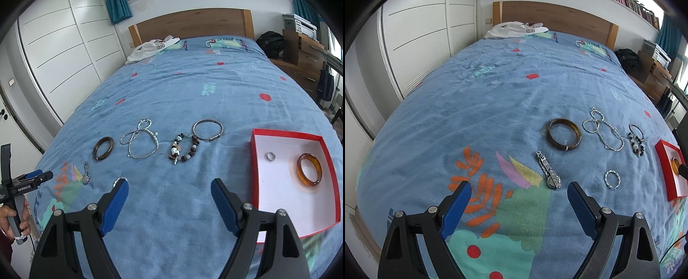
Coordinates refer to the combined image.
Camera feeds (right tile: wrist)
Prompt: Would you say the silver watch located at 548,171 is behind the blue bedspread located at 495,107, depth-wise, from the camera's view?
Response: No

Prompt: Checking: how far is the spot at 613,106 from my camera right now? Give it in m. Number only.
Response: 0.347

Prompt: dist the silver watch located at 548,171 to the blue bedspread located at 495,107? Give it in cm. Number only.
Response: 18.5

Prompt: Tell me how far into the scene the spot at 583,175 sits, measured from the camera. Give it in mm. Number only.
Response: 215

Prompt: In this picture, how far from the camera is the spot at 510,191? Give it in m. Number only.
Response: 0.197

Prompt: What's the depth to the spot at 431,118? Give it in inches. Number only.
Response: 11.0

